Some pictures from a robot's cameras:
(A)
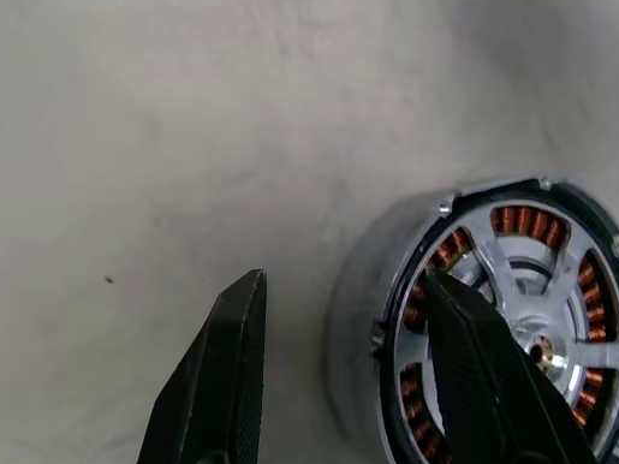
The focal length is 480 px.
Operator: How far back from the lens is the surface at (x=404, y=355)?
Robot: Roughly 10.1 centimeters
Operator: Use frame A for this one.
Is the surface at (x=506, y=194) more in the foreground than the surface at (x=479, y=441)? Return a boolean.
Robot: False
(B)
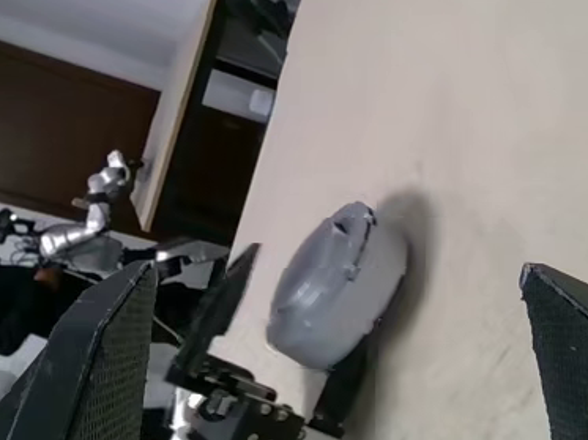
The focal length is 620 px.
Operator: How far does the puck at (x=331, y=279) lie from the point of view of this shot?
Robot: Roughly 32.3 centimeters
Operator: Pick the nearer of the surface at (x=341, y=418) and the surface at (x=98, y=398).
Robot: The surface at (x=98, y=398)
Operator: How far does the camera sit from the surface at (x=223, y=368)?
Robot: Roughly 33.0 centimeters
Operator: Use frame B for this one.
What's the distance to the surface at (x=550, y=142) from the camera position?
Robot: Roughly 24.8 centimeters
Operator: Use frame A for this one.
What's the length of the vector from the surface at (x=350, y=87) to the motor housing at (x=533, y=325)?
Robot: Roughly 7.3 centimeters
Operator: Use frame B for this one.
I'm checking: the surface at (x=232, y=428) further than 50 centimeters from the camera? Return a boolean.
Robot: False
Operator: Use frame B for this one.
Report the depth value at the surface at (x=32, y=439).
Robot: Roughly 6.5 centimeters
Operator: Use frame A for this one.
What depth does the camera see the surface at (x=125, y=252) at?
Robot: Roughly 9.6 centimeters
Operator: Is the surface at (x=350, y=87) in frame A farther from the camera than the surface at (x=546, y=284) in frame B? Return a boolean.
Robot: True
